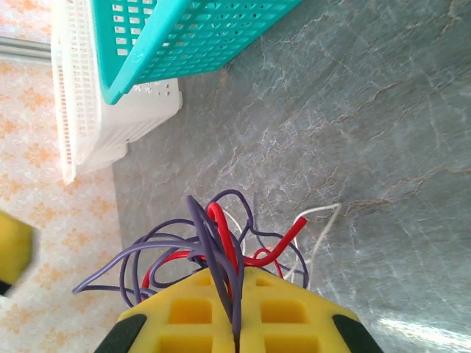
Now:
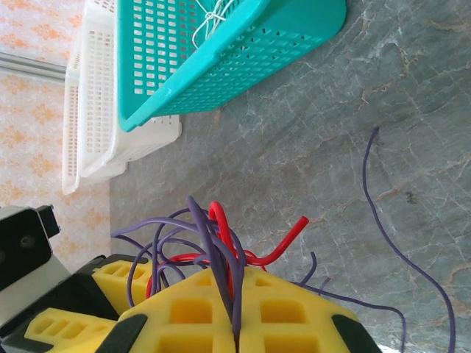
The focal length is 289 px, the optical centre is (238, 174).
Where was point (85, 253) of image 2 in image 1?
[95, 243]
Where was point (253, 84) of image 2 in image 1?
[268, 27]
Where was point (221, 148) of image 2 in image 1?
[232, 117]
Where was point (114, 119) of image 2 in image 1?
[97, 91]
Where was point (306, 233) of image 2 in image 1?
[358, 219]
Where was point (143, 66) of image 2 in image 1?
[125, 19]
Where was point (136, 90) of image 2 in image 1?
[119, 51]
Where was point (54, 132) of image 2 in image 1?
[47, 117]
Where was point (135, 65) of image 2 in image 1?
[115, 18]
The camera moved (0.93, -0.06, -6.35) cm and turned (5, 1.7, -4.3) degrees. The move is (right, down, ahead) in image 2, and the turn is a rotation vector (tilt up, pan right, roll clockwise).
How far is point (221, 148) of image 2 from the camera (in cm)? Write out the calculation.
Same point in image 1: (232, 117)
Lens distortion: small
Without the rotation = (232, 117) rotated by (-5, -1.7, 4.3) degrees = (227, 142)
Disparity in x = 227 - 221 = 6 px, too small to triangulate
Depth by eye ≈ 34.4 cm
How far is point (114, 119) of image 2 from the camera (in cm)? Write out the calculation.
Same point in image 1: (97, 91)
Lens distortion: small
Without the rotation = (97, 91) rotated by (-5, -1.7, 4.3) degrees = (95, 106)
Disparity in x = 95 - 114 = -19 px
Pixels from centre = 95 - 238 = -143 px
Depth = (focal length × move right - pixels from centre × move ahead) / disparity = (289 × 0.93 - (-143) × (-6.35)) / (-19) = (268.77 - 908.05) / (-19) = -639.28 / (-19) = 33.6 cm
